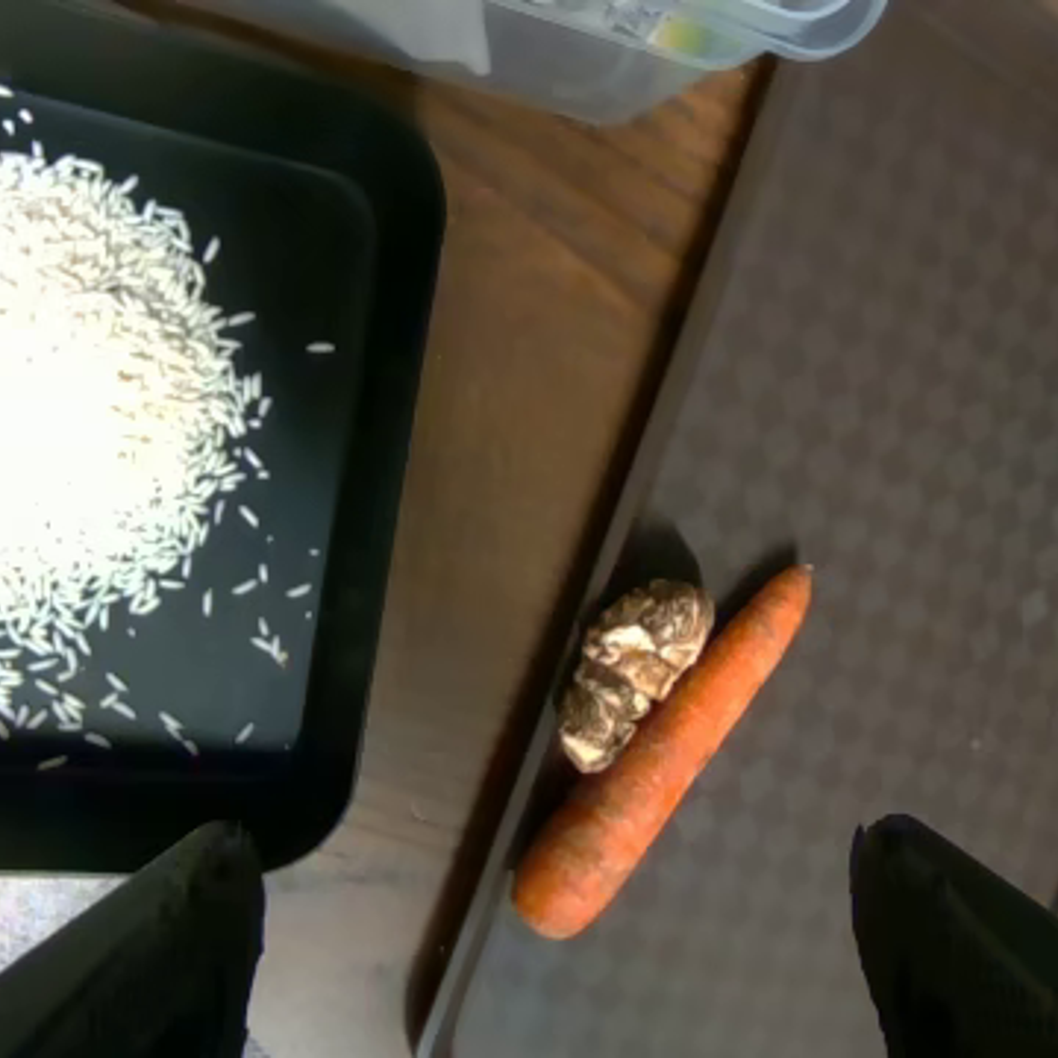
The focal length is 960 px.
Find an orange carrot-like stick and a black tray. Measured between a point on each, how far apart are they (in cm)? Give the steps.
Orange carrot-like stick: pixel (595, 839), depth ≈ 26.9 cm
Black tray: pixel (301, 177), depth ≈ 24.9 cm
Difference in the image plane ≈ 19.5 cm
Depth difference = 26.9 − 24.9 = 2.0 cm
Straight-line distance = √(difference in the image plane² + depth difference²) = √(19.5² + 2.0²) = 19.6 cm
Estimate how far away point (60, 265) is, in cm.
23.3
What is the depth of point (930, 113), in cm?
31.3
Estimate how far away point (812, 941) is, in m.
0.332
